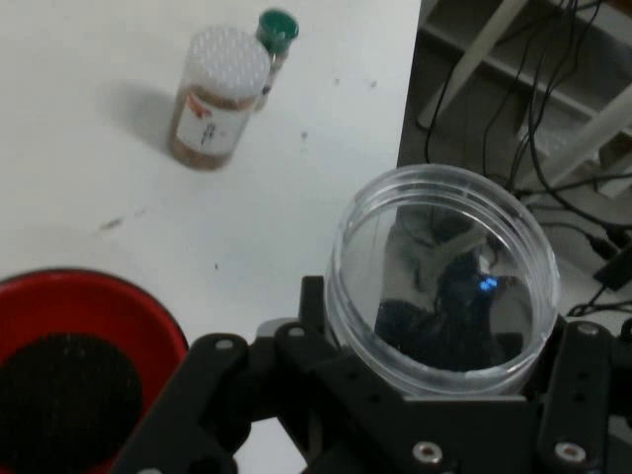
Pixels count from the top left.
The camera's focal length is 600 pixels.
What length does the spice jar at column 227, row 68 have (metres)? About 0.125 m
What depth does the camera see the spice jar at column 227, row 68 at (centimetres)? About 45.3 cm
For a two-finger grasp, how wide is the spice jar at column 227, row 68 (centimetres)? About 5.8 cm
